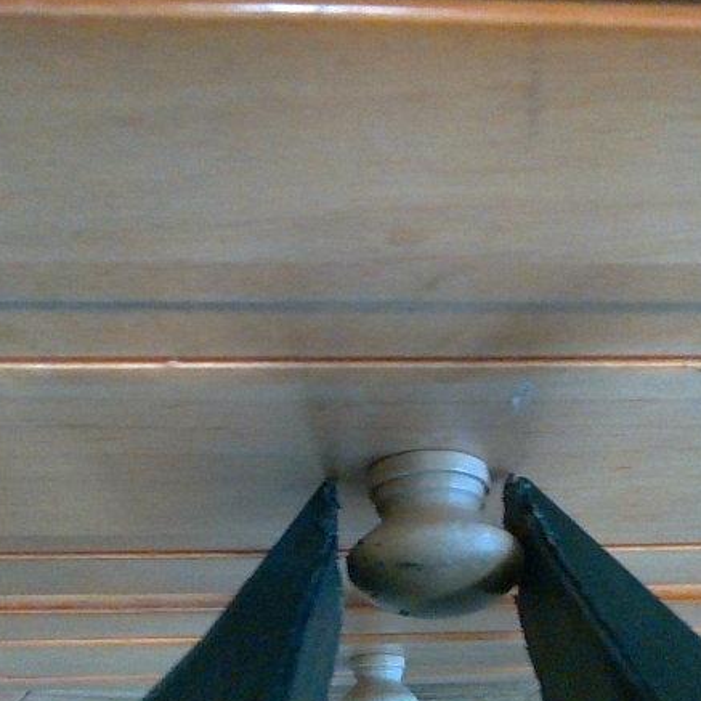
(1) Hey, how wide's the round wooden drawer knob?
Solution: 0.7 inches
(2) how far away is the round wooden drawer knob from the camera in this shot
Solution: 3.2 inches
